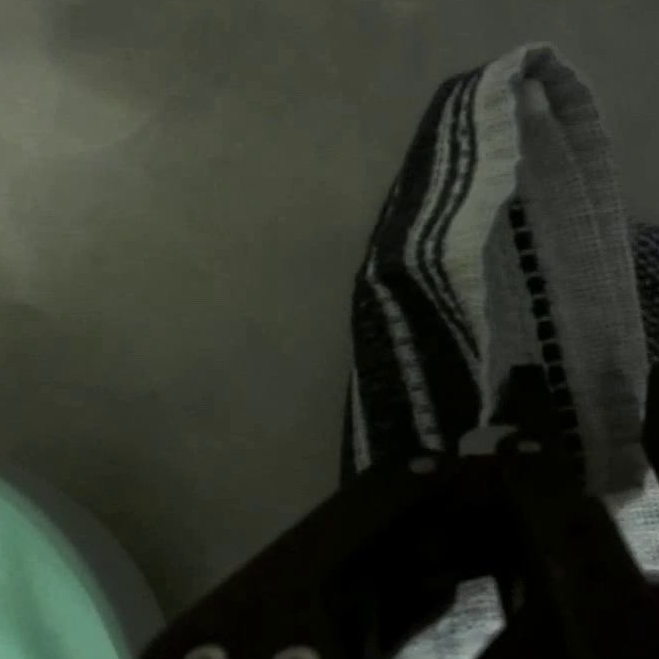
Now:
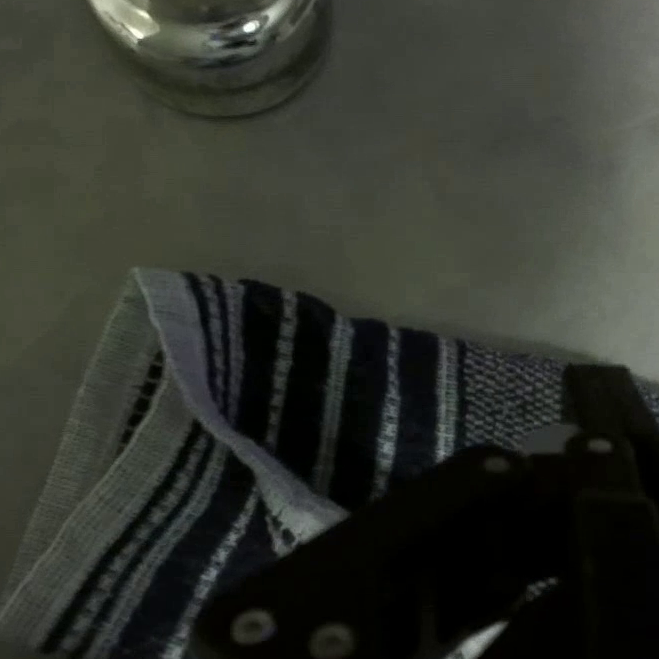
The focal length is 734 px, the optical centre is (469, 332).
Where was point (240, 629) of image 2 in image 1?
on the gripper
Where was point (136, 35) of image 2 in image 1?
out of view
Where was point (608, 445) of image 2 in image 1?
on the gripper
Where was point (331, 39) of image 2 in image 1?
out of view
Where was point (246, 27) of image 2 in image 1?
out of view
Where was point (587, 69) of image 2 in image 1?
out of view
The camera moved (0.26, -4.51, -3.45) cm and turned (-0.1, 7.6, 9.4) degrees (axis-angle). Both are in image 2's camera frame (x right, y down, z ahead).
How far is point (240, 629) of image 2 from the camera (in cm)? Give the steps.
Match in image 1: it moves with the camera, so can't triangulate
Depth by eye ≈ 8.4 cm
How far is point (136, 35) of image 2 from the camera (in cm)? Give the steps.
Match in image 1: out of view, so can't triangulate
Depth by eye ≈ 22.3 cm
